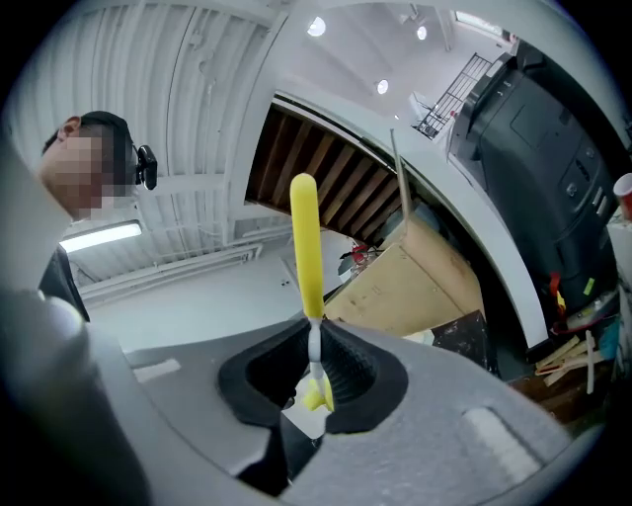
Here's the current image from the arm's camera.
- Need to know if the spot at x=450, y=195 is further from the camera than the brush at x=306, y=247. Yes or no?
- Yes
- At what distance from the camera does the spot at x=246, y=250 appear? Use feet. Answer in a sentence.
- I'd say 8.2 ft.
- Camera-to-spot at x=218, y=279 range? Use feet. Tell me briefly.
- Depth: 7.5 ft.
